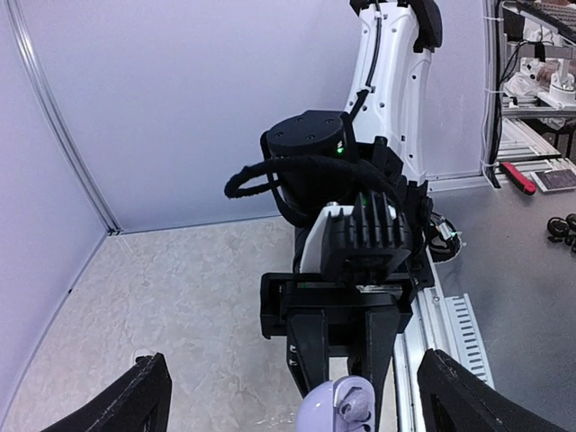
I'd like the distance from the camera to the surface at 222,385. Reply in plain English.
It's 40.4 cm away.
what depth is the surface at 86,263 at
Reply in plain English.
Maybe 73.3 cm.
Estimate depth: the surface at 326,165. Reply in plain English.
Its depth is about 13.4 cm.
